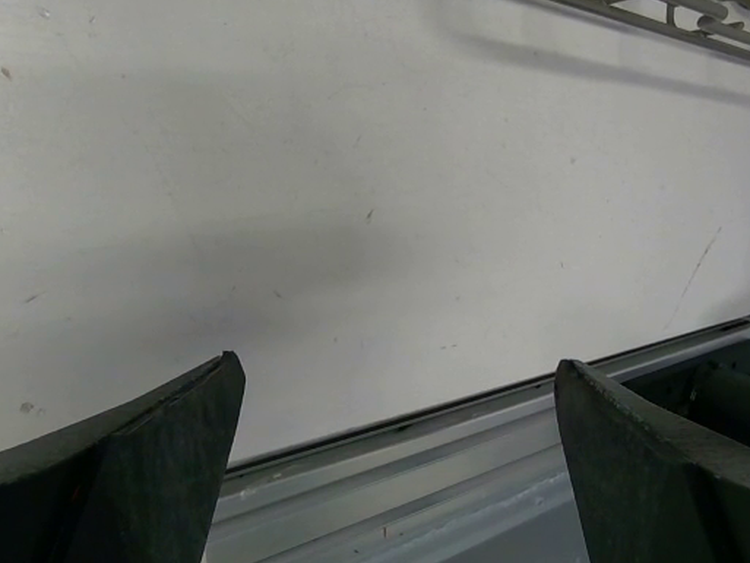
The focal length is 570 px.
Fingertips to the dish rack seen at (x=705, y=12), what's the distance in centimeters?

22.1 cm

